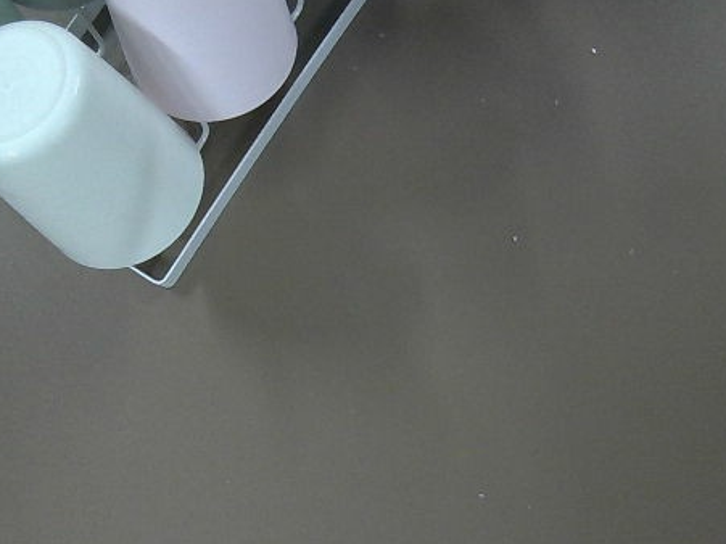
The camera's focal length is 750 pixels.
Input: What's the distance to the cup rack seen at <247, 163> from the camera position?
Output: 37.2 cm
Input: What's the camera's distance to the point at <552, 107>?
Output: 36.6 cm
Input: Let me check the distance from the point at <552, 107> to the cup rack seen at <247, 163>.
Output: 15.1 cm
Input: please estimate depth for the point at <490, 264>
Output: 35.5 cm
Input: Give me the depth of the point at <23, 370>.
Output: 36.5 cm
